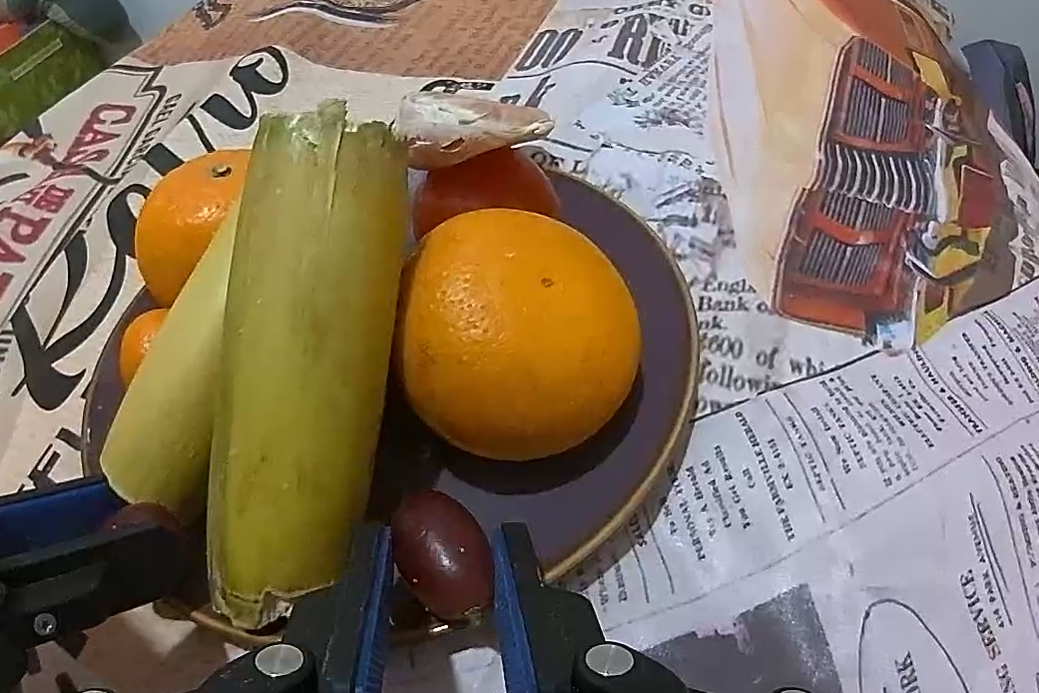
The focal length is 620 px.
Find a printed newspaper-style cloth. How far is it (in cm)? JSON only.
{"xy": [932, 505], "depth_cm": 12.6}
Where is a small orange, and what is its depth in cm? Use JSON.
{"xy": [516, 321], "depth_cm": 13.1}
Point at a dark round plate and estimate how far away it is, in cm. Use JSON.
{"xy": [578, 496], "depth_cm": 14.1}
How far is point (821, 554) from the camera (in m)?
0.131
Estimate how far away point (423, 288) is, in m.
0.135
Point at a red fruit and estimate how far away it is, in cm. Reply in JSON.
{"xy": [494, 181], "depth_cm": 17.2}
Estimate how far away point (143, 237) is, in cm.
18.8
